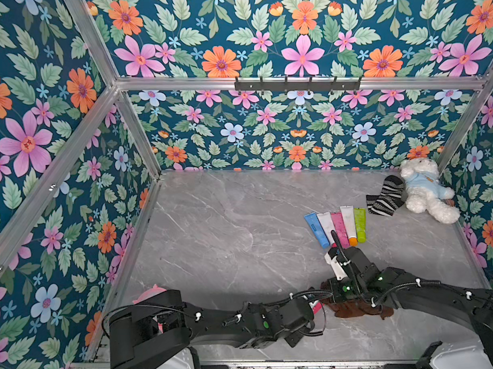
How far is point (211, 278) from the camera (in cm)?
93.6
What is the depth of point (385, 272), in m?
0.681
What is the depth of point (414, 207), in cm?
98.4
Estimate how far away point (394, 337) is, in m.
0.822
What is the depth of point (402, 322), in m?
0.855
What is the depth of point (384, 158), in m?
1.210
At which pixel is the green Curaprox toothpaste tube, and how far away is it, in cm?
(360, 213), 108.0 cm
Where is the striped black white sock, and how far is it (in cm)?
(393, 194), 111.9 cm
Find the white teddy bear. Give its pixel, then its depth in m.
(425, 193), 1.044 m
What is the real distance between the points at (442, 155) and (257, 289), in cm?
88.7
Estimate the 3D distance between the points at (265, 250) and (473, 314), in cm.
64.2
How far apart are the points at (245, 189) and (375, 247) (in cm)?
53.1
